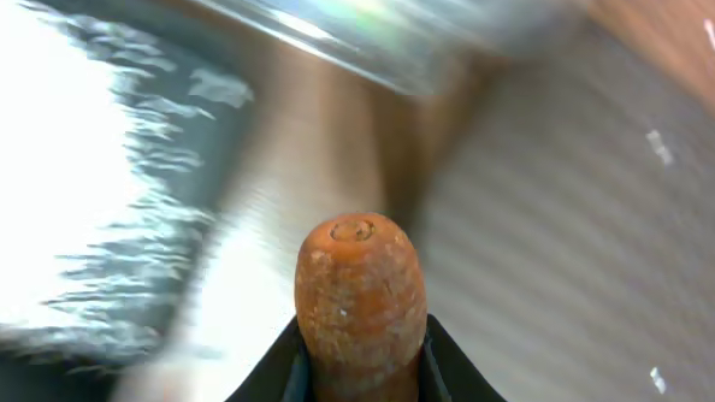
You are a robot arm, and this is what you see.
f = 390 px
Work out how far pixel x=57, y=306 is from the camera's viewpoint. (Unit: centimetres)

roughly 19cm

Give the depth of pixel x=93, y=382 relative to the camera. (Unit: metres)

roughly 0.20m

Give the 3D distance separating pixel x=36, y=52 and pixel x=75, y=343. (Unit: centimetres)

roughly 14cm

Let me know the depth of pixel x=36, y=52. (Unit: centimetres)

roughly 17cm

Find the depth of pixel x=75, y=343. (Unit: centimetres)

roughly 20cm

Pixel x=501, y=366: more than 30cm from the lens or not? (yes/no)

no

